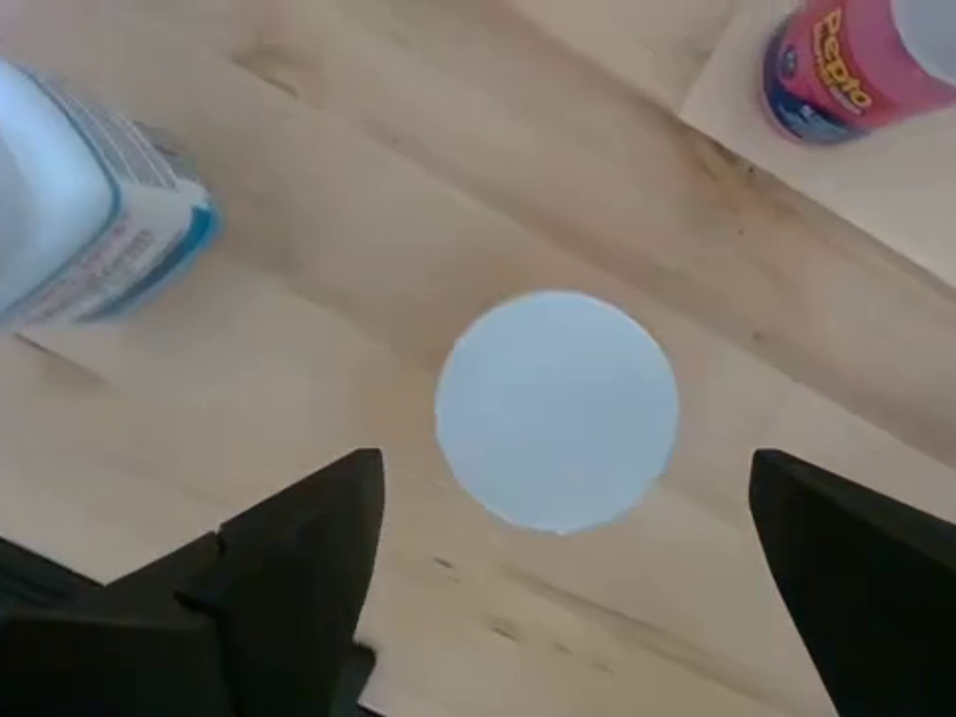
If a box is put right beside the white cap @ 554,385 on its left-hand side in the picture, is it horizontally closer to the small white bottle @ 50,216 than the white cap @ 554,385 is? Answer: yes
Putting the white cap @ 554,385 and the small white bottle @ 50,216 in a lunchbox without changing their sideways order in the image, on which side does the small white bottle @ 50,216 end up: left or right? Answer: left
